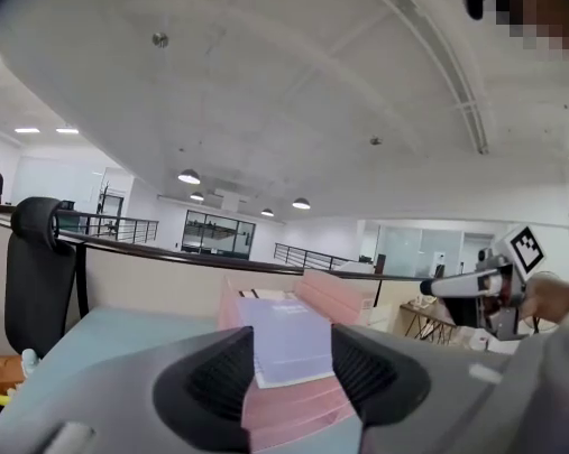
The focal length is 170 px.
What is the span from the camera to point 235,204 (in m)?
6.605

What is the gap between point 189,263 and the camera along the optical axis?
24.88 inches

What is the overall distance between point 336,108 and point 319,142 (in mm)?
1043

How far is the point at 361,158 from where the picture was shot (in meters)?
3.796

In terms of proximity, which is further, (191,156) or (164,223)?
(164,223)

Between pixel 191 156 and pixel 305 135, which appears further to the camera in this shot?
pixel 191 156

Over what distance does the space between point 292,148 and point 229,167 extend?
235.0 cm

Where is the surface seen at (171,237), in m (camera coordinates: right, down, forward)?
(-4.592, 0.334, 6.090)

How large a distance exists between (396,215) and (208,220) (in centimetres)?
665.1

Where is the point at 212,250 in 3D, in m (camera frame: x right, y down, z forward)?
(-3.052, 0.966, 6.772)

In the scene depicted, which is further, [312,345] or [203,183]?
[203,183]

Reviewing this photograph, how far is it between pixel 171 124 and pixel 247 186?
353.7 cm

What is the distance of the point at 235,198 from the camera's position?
660.7cm

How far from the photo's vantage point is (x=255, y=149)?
4.231 m

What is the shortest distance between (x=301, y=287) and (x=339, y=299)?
0.159 meters

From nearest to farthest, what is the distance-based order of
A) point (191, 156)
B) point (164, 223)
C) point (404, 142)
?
1. point (404, 142)
2. point (191, 156)
3. point (164, 223)

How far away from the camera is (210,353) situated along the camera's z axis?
0.171 feet

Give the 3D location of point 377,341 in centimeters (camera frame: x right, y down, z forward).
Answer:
(3.9, 4.7, 5.6)

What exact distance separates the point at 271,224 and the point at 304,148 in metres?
3.969

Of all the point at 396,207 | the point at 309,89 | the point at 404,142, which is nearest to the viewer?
the point at 309,89

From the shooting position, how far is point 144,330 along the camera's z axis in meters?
0.422

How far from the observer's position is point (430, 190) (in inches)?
111.27

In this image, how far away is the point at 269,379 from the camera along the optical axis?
5.58 inches
